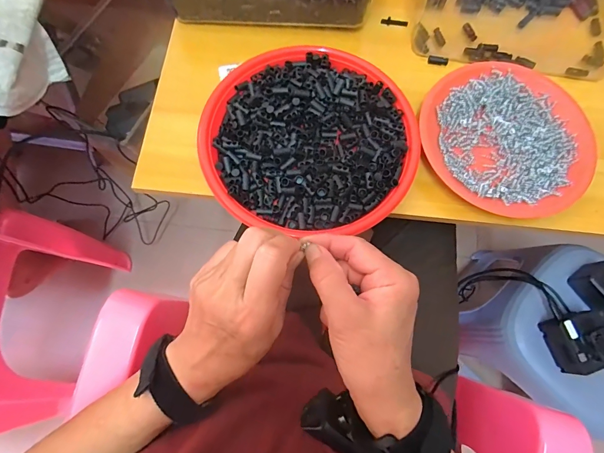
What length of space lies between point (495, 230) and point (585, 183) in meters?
0.546

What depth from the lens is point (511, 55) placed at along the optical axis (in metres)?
0.447

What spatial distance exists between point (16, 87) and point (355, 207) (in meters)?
0.458

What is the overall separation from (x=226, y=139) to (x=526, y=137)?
348 mm

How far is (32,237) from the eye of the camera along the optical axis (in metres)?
0.628

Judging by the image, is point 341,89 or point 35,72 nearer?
point 341,89

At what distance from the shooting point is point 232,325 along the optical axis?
220 mm

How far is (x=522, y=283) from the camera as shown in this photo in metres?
0.593

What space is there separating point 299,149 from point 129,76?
1.947ft

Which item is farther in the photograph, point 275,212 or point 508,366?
point 508,366

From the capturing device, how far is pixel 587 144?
1.281 ft

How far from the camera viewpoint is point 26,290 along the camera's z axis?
2.471 feet

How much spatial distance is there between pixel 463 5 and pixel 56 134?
107.8 cm

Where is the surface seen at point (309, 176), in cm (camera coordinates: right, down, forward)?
(0.9, -5.4, 37.1)

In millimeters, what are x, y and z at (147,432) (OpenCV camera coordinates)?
(-113, 151, 252)

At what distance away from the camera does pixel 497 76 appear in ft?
1.363

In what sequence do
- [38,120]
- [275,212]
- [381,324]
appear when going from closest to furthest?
[381,324]
[275,212]
[38,120]

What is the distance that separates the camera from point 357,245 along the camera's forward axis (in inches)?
9.77

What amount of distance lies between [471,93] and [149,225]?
81.0 cm

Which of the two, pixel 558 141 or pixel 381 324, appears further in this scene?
pixel 558 141

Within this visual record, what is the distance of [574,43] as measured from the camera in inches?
18.07

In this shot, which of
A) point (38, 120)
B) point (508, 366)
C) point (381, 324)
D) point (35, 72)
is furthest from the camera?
point (38, 120)

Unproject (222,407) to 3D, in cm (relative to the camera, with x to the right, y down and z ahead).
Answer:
(-6.2, 14.3, 27.1)
